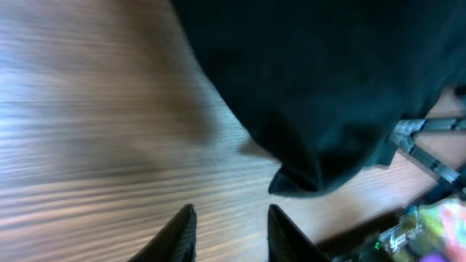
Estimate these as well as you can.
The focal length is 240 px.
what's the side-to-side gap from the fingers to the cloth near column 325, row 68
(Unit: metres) 0.037 m to the right
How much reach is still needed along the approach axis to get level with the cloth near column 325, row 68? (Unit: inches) Roughly 0.9 in
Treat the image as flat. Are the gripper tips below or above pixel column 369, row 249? Above
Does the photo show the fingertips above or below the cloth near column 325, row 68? Below
